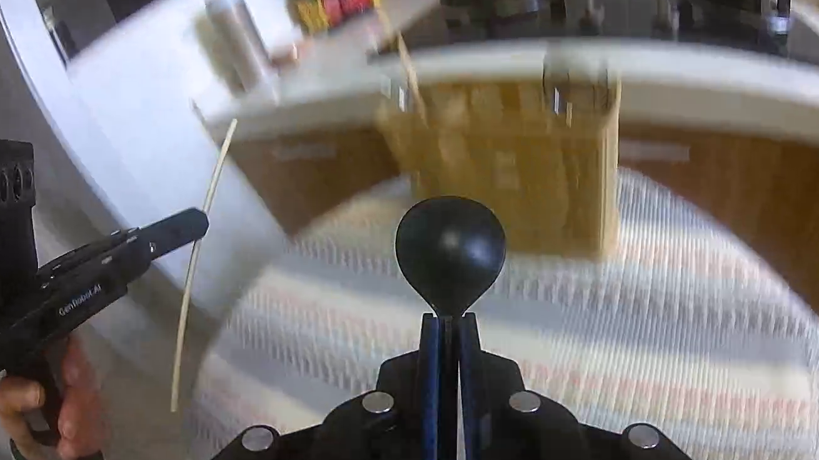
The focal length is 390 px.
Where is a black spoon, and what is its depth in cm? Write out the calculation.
Position in the image: (449, 242)
Edge pixels: (413, 206), (487, 289)
Size in pixels = sqrt((487 - 413)^2 + (289 - 206)^2) = 111 px
Real size: about 3.7 cm
Distance from the camera = focal length * real size / size in pixels = 390 * 3.7 / 111 = 13.0 cm
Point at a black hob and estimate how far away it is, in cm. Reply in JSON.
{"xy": [633, 10], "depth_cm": 44.0}
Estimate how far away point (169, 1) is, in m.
0.461
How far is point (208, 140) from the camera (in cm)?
61.5
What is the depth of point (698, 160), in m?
0.364
